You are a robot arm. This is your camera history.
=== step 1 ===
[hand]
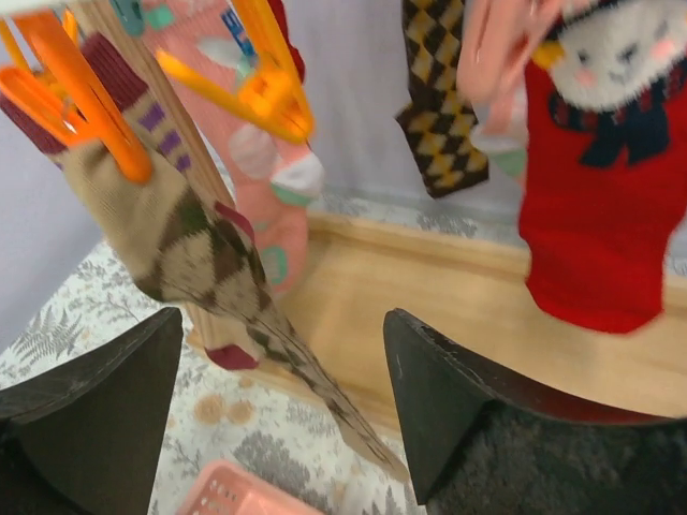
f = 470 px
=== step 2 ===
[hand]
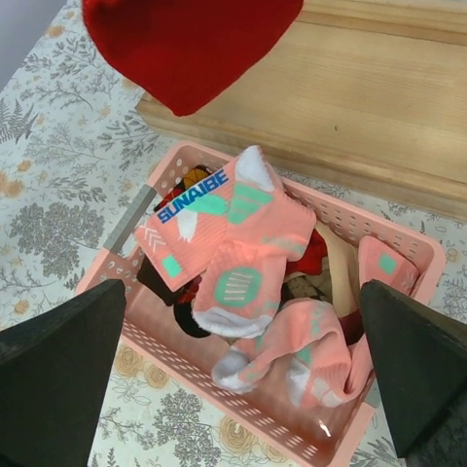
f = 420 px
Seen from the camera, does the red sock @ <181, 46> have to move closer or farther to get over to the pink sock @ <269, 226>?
farther
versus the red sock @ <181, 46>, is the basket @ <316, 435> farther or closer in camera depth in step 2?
farther
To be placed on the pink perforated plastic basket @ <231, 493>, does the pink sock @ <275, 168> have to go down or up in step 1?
down
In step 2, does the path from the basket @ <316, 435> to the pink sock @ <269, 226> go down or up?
up
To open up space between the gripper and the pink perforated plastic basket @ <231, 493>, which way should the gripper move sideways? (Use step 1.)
right
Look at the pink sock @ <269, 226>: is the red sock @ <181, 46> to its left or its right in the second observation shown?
left
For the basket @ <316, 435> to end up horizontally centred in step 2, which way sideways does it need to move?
left
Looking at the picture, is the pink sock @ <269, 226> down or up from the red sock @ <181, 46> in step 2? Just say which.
down
